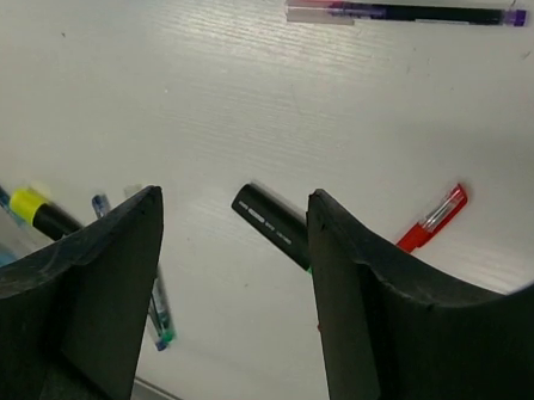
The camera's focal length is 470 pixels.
| sideways offset of the red pen from fingertips | Right by 4.9 in. |
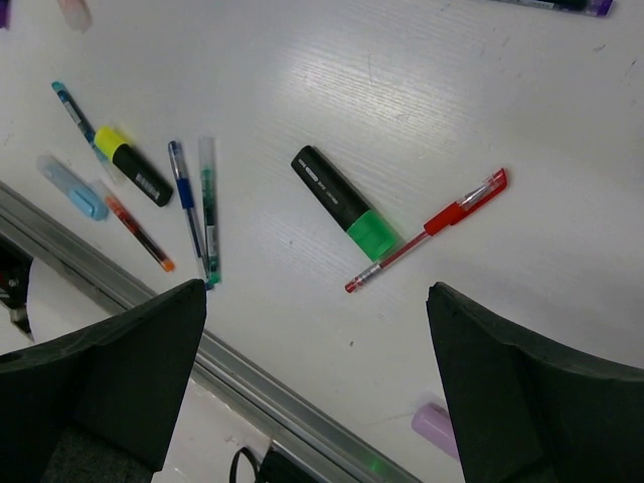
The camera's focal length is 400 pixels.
| sideways offset of the pale pink marker at (76, 15) from fingertips | Left by 10.3 in. |
